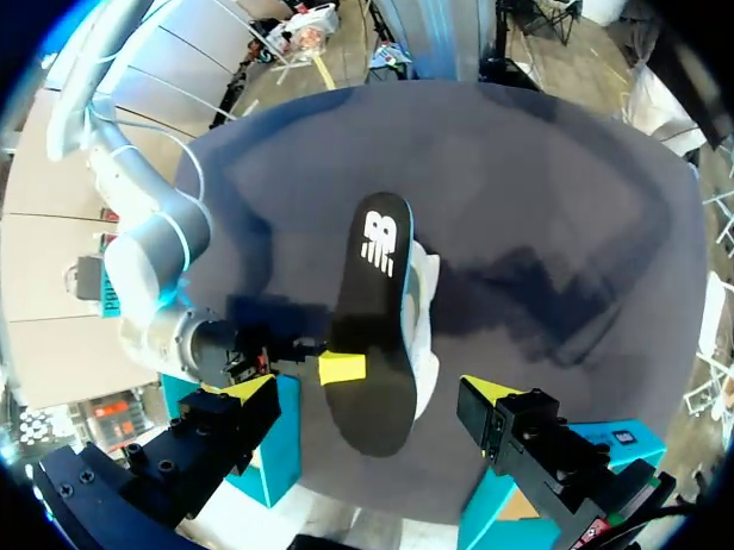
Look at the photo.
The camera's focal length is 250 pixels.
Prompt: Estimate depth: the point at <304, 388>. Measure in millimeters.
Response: 463 millimeters

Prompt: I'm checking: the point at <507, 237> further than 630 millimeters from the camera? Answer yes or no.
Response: No

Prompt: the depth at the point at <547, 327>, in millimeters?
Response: 327 millimeters

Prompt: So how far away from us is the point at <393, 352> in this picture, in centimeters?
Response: 20.5 centimeters

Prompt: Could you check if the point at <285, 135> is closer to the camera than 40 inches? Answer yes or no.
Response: Yes

